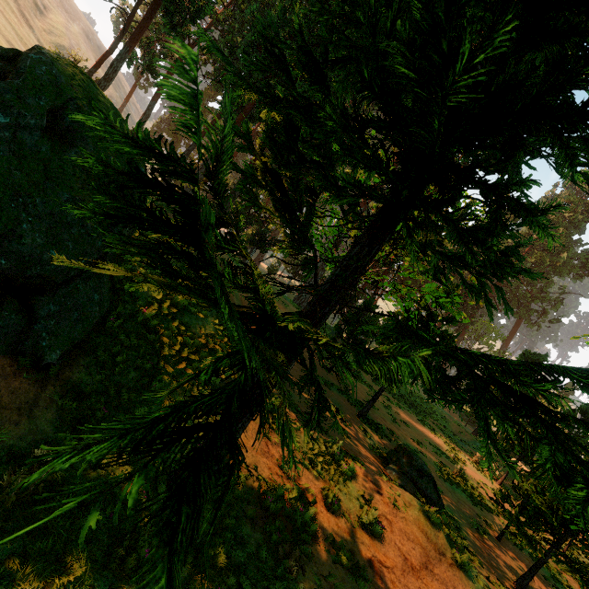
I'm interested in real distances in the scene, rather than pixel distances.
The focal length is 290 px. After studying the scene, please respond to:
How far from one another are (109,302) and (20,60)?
4446 millimetres

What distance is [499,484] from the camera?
870 inches

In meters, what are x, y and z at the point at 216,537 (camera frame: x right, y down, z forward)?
(-1.30, 4.07, 4.93)

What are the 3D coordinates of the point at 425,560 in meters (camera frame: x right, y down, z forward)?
(3.32, 6.74, 7.45)

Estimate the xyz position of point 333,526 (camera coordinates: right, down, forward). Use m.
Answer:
(0.91, 5.43, 6.89)

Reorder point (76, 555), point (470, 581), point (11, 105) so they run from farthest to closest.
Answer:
1. point (470, 581)
2. point (11, 105)
3. point (76, 555)

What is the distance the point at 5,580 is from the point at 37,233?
14.1 ft

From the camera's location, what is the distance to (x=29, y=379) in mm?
4637

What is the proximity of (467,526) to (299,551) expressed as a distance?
35.3 ft

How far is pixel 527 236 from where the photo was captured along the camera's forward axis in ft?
181

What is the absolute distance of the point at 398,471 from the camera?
39.2 ft

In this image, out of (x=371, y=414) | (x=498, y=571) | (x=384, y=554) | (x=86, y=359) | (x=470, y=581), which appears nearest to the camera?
(x=86, y=359)

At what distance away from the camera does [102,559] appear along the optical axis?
3.83 m

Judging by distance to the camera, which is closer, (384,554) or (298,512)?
(298,512)

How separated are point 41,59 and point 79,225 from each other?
3020 mm

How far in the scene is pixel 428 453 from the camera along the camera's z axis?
18484 millimetres

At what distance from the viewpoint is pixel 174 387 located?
2.06 meters

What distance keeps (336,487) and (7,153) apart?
9338mm

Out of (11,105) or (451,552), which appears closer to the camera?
(11,105)

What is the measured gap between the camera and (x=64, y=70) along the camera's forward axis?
547 centimetres

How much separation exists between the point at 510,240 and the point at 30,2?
114 meters

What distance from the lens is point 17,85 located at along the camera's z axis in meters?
4.63
